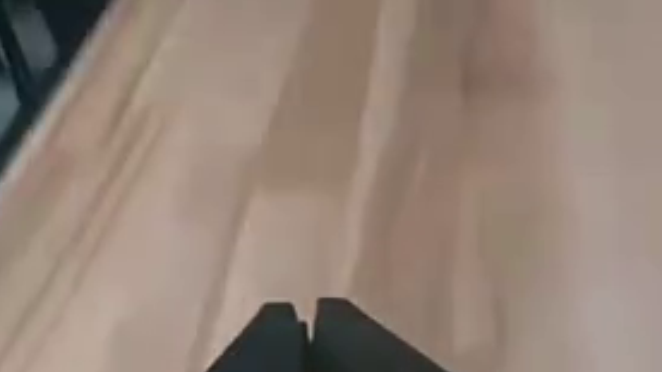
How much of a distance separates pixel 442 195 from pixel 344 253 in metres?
0.049

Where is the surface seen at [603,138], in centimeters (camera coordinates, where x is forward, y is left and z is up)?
(34.4, -11.2, 2.0)

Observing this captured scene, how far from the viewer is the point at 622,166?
33.0 cm

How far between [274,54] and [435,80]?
98 millimetres

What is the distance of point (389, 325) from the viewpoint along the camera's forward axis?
28.7 centimetres

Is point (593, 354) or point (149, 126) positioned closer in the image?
point (593, 354)

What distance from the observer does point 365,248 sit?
31.8 cm

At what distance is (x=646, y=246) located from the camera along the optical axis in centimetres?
29.6

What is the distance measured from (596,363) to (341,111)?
0.588ft

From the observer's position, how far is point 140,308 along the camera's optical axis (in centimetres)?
31.2

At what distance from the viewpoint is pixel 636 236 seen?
0.301 meters

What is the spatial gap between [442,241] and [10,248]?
19.9 centimetres

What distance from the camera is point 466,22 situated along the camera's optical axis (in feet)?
1.423

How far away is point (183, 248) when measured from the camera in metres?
0.336

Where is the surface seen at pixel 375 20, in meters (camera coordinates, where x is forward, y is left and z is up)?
(0.455, -0.024, 0.094)

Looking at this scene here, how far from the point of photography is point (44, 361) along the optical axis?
11.74 inches

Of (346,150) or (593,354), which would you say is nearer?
(593,354)

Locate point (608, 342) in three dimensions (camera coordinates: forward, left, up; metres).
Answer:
(0.267, -0.089, -0.051)

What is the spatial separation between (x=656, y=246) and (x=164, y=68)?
28.3 centimetres

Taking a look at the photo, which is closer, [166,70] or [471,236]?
[471,236]

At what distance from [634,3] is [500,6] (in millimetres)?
65
